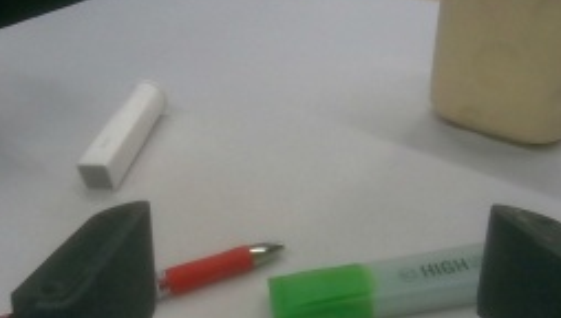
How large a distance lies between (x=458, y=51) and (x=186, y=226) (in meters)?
0.177

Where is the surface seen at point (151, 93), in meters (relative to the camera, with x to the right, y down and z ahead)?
(-0.085, -0.043, 0.321)

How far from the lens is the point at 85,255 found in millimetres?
74

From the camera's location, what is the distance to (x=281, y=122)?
1.055 feet

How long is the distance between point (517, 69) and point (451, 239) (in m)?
0.101

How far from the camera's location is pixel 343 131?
1.011 ft

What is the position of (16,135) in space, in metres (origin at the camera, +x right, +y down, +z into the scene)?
(-0.183, -0.016, 0.331)

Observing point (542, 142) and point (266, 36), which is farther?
point (266, 36)

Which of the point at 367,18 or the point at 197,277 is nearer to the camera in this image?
the point at 197,277

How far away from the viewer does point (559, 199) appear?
0.793 feet

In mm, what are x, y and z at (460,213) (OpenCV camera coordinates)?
(90, 27, 239)

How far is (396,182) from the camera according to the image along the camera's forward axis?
0.262 m

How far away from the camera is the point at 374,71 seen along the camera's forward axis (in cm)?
37.2

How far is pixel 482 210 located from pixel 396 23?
257 mm

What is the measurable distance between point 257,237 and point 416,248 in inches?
2.98

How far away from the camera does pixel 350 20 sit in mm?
463

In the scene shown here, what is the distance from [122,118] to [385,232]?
0.570 ft

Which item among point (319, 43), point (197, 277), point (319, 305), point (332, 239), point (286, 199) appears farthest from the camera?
point (319, 43)

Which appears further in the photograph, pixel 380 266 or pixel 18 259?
pixel 18 259

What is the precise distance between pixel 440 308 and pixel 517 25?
0.149m

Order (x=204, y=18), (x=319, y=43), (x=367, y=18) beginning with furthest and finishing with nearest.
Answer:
(x=204, y=18), (x=367, y=18), (x=319, y=43)

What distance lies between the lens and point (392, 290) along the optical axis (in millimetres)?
185

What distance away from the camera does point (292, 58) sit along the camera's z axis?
1.320 ft
